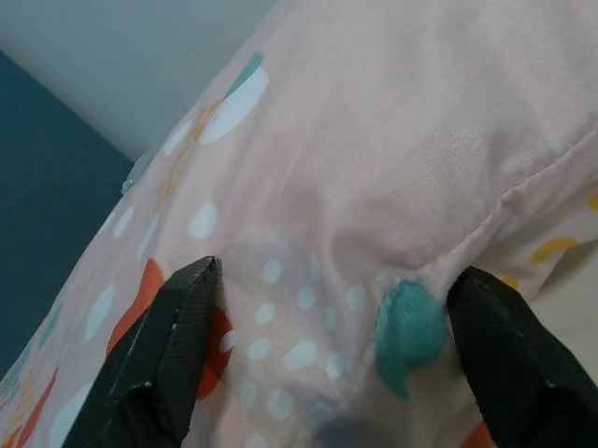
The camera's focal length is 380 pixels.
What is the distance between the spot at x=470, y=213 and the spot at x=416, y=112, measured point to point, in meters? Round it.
0.03m
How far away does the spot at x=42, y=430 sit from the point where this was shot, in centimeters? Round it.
13cm
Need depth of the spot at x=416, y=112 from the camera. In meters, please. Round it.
0.09m
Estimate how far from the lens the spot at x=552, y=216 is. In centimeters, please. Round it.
9cm
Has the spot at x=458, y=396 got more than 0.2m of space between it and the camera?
no
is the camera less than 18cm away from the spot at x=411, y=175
yes
